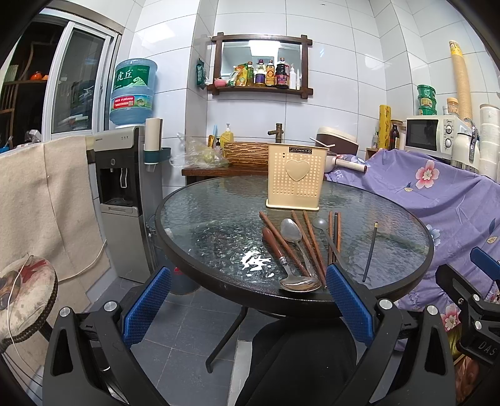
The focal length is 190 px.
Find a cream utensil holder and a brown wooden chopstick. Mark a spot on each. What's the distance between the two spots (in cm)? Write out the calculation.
Cream utensil holder: at (296, 168), depth ≈ 42.3 cm
Brown wooden chopstick: at (264, 217), depth ≈ 39.0 cm
Gap across the image ≈ 13.4 cm
Depth gap = 42.3 − 39.0 = 3.3 cm
Total distance = √(gap across the image² + depth gap²) = √(13.4² + 3.3²) = 13.8 cm
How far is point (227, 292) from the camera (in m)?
0.217
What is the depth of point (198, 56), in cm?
92.6
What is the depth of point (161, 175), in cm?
108.6
